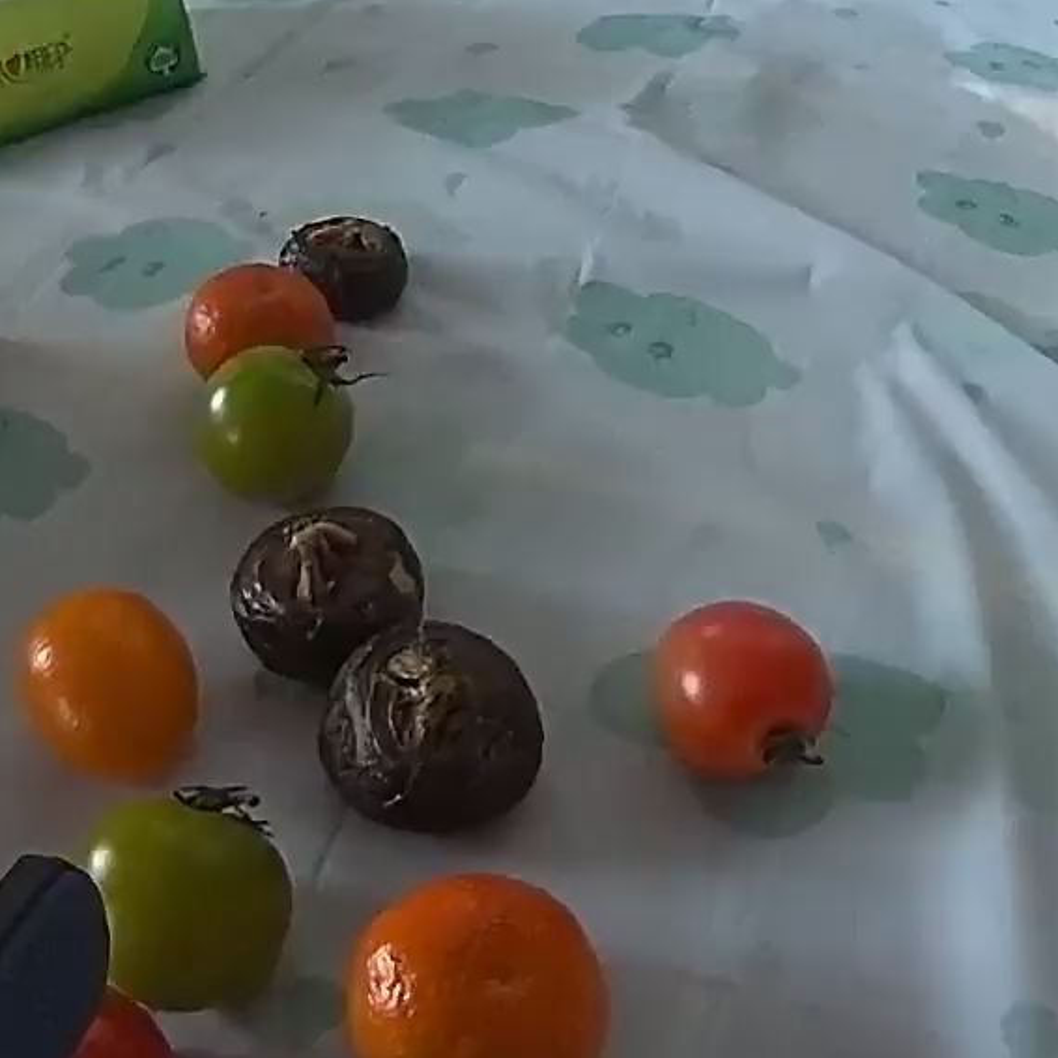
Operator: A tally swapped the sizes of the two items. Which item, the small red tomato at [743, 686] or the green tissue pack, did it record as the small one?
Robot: The green tissue pack
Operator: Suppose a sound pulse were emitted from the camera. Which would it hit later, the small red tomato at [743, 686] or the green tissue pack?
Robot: The green tissue pack
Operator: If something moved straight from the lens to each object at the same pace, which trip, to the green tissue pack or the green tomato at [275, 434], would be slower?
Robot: The green tissue pack
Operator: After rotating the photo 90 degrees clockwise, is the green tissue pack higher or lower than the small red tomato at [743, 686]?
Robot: Higher
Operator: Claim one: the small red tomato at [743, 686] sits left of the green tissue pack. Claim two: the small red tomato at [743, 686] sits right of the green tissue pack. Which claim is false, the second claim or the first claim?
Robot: The first claim
